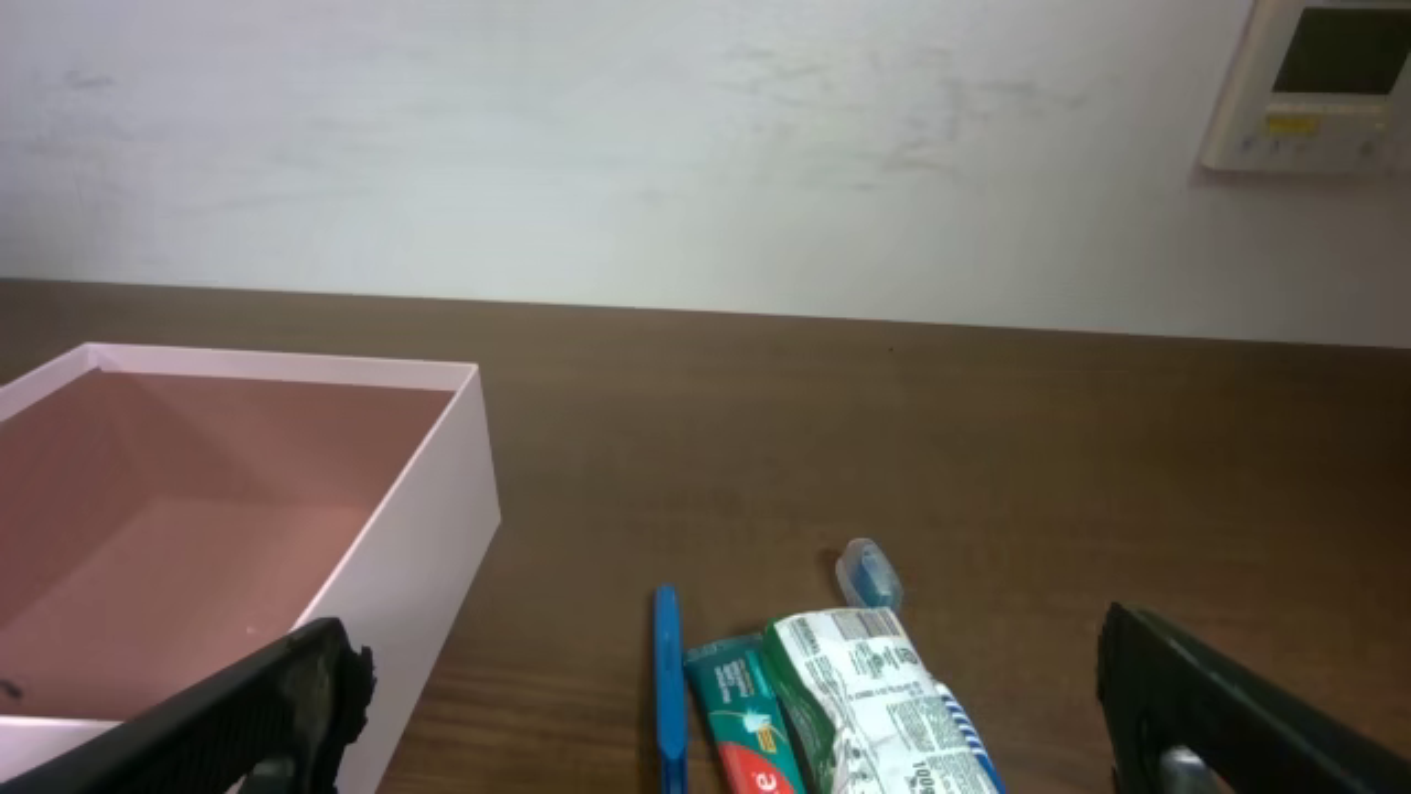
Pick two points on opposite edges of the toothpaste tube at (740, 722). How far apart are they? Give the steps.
Physical size: about 2.5 cm
Edge pixels: (713, 731), (778, 712)
Size in pixels = sqrt((778 - 713)^2 + (731 - 712)^2) = 68 px
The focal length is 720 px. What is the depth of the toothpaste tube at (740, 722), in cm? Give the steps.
Depth = focal length * physical size / size in pixels = 720 * 2.5 / 68 = 26.5 cm
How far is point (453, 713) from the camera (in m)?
0.276
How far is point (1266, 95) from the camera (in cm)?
48.9
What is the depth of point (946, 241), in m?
0.577
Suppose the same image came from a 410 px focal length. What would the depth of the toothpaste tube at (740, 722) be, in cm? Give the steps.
Depth = focal length * physical size / size in pixels = 410 * 2.5 / 68 = 15.1 cm
